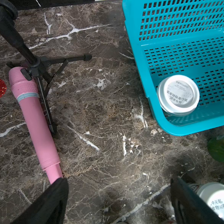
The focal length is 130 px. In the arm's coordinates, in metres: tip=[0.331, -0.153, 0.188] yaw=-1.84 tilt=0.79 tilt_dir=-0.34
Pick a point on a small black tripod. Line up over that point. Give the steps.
Small black tripod: at (42, 65)
Going straight down, the gripper lands at: (113, 166)
Error right in the image ≈ -0.130 m
Error up in the image ≈ 0.163 m
Image right, in the arm's axes = (cos(yaw), sin(yaw)) = (cos(-1.84), sin(-1.84)) = (-0.266, -0.964)
Image up, in the arm's axes = (-sin(yaw), cos(yaw)) = (0.964, -0.266)
Move = error right × image right + error up × image up = -0.130 × (-0.266, -0.964) + 0.163 × (0.964, -0.266) = (0.192, 0.082) m
New position = tip + move = (0.331, -0.153) + (0.192, 0.082) = (0.523, -0.071) m
Length of the move = √(0.192² + 0.082²) = 0.209 m
Lined up already (within 0.02 m)? 0.209 ≥ 0.02, so no
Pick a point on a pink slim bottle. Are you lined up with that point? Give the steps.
Pink slim bottle: at (34, 118)
Going straight down, the gripper lands at: (113, 166)
Error right in the image ≈ -0.151 m
Error up in the image ≈ 0.082 m
Image right, in the arm's axes = (cos(yaw), sin(yaw)) = (cos(-1.84), sin(-1.84)) = (-0.266, -0.964)
Image up, in the arm's axes = (-sin(yaw), cos(yaw)) = (0.964, -0.266)
Move = error right × image right + error up × image up = -0.151 × (-0.266, -0.964) + 0.082 × (0.964, -0.266) = (0.119, 0.124) m
New position = tip + move = (0.331, -0.153) + (0.119, 0.124) = (0.450, -0.029) m
Length of the move = √(0.119² + 0.124²) = 0.172 m
Lined up (within 0.02 m)? 0.172 ≥ 0.02, so no
